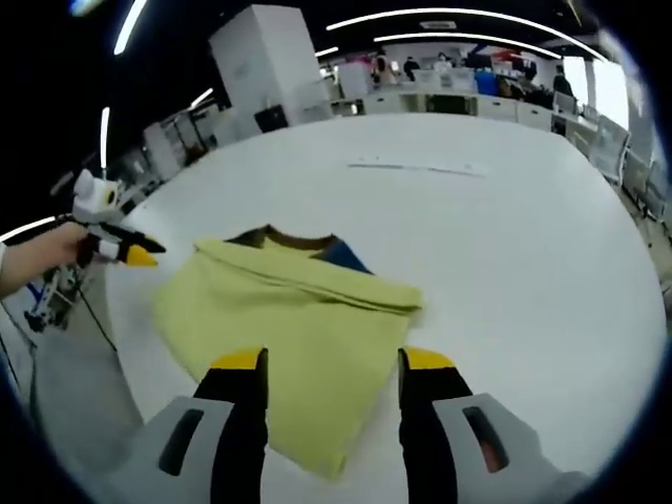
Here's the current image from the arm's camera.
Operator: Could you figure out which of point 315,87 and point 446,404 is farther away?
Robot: point 315,87
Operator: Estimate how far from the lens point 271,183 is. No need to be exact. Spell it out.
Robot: fifty-one centimetres
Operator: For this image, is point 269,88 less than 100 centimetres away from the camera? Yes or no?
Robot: no
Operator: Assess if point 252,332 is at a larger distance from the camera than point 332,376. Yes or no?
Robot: yes
